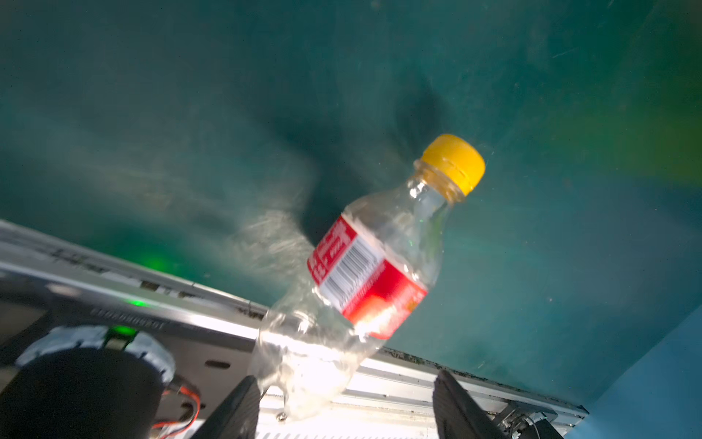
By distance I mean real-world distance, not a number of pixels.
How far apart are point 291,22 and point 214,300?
146 mm

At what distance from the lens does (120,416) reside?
0.12m

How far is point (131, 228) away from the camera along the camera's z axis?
121mm

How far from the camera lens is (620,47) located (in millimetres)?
160

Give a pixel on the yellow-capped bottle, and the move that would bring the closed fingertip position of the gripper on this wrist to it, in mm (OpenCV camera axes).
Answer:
[374,266], offset (13, -37, 14)

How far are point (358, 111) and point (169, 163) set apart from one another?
0.10 m

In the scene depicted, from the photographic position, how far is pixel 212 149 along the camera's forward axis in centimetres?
11.6

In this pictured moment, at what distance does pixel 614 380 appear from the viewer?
0.52 m

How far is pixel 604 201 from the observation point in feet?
0.76

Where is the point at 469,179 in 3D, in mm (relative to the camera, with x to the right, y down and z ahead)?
(57, -23, 114)

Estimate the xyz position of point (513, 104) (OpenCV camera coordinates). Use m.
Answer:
(0.105, -0.075, 0.155)

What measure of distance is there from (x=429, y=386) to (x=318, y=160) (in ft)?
0.93

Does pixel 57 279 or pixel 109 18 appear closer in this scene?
pixel 109 18

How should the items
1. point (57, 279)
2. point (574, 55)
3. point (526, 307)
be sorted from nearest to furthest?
point (57, 279) → point (574, 55) → point (526, 307)

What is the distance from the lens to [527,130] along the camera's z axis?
0.550ft

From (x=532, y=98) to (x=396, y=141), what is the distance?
9.7cm

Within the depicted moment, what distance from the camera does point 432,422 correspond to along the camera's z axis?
0.33 meters

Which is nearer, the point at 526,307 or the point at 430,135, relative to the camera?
the point at 430,135
